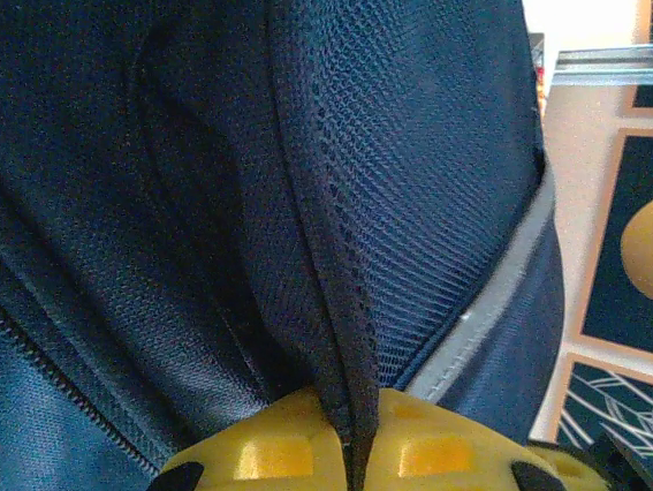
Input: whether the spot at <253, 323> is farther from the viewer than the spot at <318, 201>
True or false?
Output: true
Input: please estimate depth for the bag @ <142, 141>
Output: around 9.2 cm
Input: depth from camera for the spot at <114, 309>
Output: around 9.3 cm
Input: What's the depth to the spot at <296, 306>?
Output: around 8.0 cm
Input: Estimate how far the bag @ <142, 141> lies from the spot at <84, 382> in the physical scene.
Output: around 5.2 cm
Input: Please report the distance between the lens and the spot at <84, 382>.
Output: around 9.6 cm
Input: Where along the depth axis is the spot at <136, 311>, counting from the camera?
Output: around 9.4 cm
